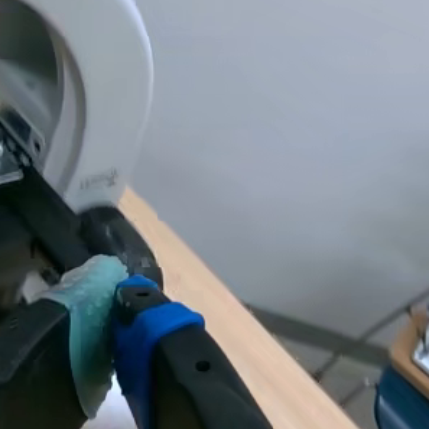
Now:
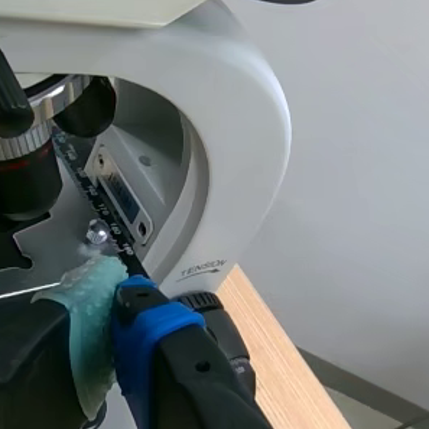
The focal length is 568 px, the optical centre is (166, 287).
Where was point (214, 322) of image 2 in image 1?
[119, 228]
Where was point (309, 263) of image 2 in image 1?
[226, 215]
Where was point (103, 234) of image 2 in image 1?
[0, 149]
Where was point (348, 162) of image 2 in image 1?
[247, 111]
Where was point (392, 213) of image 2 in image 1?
[294, 155]
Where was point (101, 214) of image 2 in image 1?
out of view
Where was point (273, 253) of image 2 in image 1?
[191, 210]
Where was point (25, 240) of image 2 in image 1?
out of view
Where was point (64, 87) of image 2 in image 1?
out of view
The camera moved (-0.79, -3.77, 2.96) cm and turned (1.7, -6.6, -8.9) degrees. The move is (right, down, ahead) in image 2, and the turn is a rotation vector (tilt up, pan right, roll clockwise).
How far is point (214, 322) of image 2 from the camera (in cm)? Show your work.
Match in image 1: (119, 228)
Lens distortion: small
Without the rotation = (119, 228) rotated by (-1.7, 6.6, 8.9) degrees = (193, 244)
Shift in y = 244 - 322 = -78 px
Pixels from centre = 244 - 287 = -43 px
Depth = (focal length * move down - pixels from centre * move ahead) / shift = (568 * (-3.77) - (-43) * 2.96) / (-78) = (-2141.36 - (-127.28)) / (-78) = -2014.08 / (-78) = 25.8 cm
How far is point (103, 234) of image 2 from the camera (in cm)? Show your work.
Match in image 1: (0, 149)
Lens distortion: small
Without the rotation = (0, 149) rotated by (-1.7, 6.6, 8.9) degrees = (91, 152)
Shift in y = 152 - 234 = -82 px
Pixels from centre = 152 - 287 = -135 px
Depth = (focal length * move down - pixels from centre * move ahead) / shift = (568 * (-3.77) - (-135) * 2.96) / (-82) = (-2141.36 - (-399.6)) / (-82) = -1741.76 / (-82) = 21.2 cm
